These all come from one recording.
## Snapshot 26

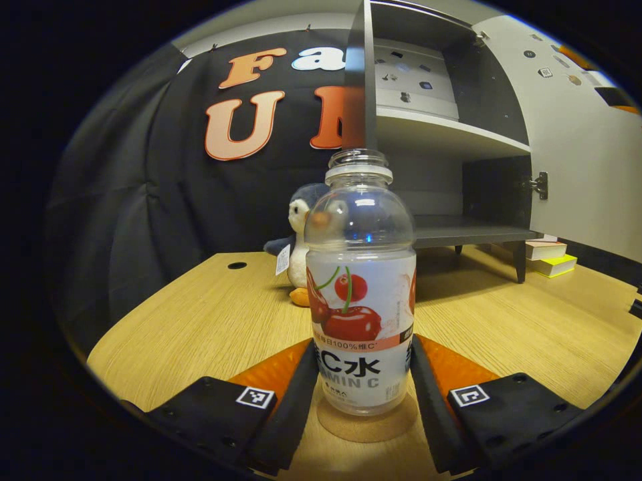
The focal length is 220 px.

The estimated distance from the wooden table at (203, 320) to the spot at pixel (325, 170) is 58.9 cm.
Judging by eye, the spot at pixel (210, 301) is 37.1 cm from the camera.
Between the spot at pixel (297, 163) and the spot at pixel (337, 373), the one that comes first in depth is the spot at pixel (337, 373).
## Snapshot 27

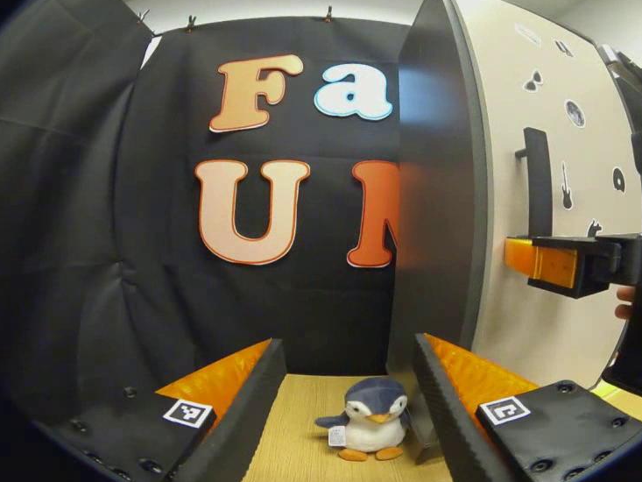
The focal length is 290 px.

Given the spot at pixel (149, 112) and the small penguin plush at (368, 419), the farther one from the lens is the spot at pixel (149, 112).
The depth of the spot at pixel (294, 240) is 72.6 cm.
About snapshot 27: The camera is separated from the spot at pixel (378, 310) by 71.9 cm.
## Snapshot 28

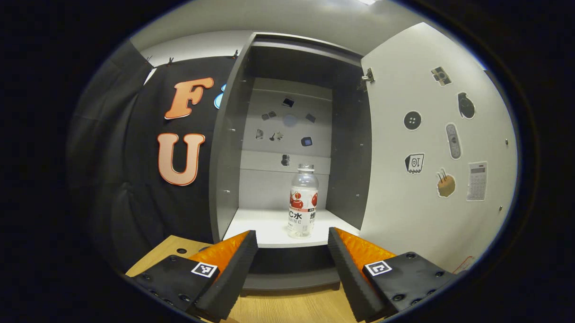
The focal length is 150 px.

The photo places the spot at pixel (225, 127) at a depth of 28.8 cm.
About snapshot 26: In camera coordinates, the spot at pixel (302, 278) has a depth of 36.9 cm.
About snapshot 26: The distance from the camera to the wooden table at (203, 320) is 30.1 cm.
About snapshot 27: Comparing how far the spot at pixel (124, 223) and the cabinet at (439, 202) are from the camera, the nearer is the cabinet at (439, 202).
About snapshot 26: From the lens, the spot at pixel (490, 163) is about 37.8 cm away.
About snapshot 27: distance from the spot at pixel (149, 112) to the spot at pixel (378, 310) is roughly 95.6 cm
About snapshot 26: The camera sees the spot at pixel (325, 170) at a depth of 67.0 cm.
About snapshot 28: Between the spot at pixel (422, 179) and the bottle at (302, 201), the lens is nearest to the spot at pixel (422, 179).
